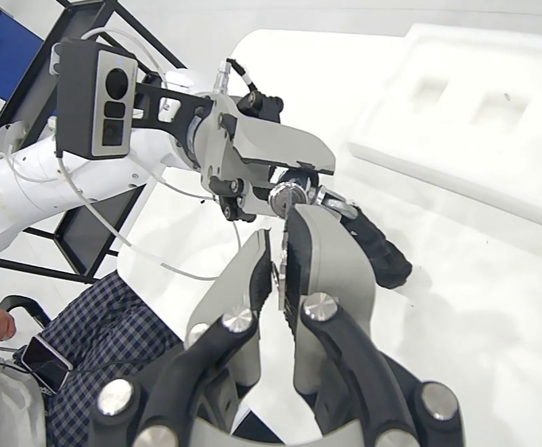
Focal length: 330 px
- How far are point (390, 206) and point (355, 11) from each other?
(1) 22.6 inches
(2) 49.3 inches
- 2
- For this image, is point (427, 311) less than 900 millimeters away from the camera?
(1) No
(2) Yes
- 2
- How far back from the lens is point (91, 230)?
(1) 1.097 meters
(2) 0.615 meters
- 1
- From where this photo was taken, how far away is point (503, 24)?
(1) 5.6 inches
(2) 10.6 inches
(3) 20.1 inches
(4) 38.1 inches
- 4
